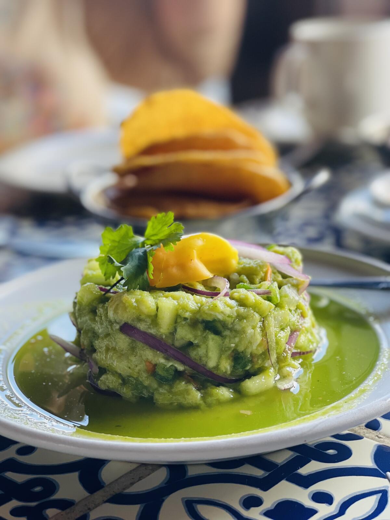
distance camera to the mashed avocado @ (197,335) ... 0.369 m
the golden fried chip @ (216,181) depth from viewpoint ... 0.578 m
the cilantro sprig @ (136,249) distance from lens ... 0.392 m
the red onion slice @ (173,353) grip opening ... 0.004 m
camera range to the red onion slice @ (173,353) ... 0.372 m
